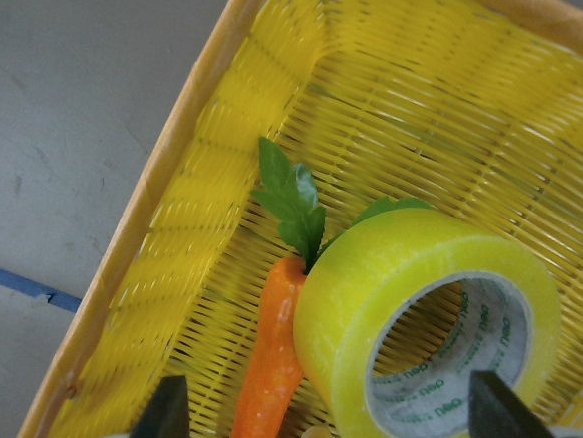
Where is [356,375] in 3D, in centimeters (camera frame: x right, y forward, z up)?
(2.5, 18.0, -6.1)

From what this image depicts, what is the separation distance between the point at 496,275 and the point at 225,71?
13.7cm

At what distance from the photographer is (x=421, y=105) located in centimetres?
23.7

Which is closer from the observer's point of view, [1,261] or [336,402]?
[336,402]

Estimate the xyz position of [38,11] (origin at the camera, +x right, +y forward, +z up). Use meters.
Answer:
(-0.139, 0.252, 0.114)

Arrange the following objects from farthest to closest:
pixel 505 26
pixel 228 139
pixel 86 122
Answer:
pixel 86 122 > pixel 228 139 > pixel 505 26

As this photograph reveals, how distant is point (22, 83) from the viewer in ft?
0.848

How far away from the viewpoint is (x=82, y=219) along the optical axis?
0.880 ft

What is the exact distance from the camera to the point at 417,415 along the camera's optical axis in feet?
0.715

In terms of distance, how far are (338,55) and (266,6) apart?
0.067 metres

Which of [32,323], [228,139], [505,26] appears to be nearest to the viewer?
[505,26]

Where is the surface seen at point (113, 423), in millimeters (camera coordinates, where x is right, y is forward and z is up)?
(-100, 259, -114)

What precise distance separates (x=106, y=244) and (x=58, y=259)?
0.031m

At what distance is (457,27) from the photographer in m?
0.185

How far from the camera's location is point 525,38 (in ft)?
0.567

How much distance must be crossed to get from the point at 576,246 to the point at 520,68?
0.106m

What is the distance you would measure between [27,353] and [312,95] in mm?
232

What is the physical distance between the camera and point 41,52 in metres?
0.255

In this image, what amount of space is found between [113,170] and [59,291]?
0.082 metres

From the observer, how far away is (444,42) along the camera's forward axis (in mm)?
200

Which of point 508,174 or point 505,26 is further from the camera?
point 508,174

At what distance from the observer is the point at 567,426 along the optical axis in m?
0.252

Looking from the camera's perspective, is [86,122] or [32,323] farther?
[32,323]
